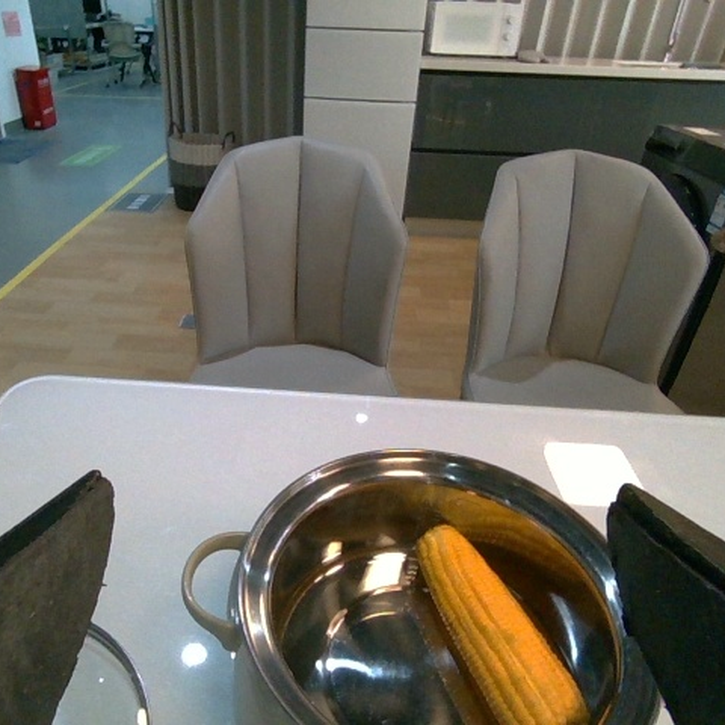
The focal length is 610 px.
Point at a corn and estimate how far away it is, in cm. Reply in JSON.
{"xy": [526, 686], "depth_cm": 34.7}
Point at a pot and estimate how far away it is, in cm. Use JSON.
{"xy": [331, 630], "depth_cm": 42.5}
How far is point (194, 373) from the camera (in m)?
1.367
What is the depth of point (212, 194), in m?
1.287
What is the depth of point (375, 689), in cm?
40.2
